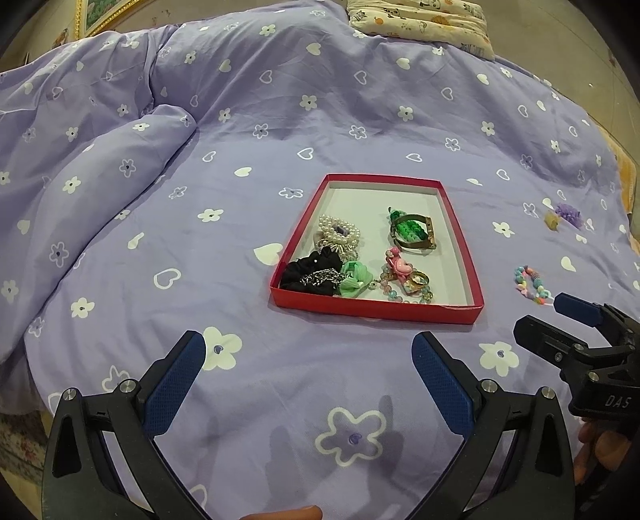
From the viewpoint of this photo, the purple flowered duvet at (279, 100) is 51.1 cm away.
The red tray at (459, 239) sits 27.1 cm from the camera.
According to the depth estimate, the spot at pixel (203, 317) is 22.4 cm from the camera.
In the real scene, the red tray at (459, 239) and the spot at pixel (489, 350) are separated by 15.9 cm, point to point.
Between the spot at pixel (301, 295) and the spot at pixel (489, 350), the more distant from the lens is the spot at pixel (301, 295).
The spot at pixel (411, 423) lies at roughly 11.9 cm from the camera.
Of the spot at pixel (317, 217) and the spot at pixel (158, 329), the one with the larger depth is the spot at pixel (317, 217).
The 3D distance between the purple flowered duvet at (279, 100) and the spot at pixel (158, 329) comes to 56.3 cm.
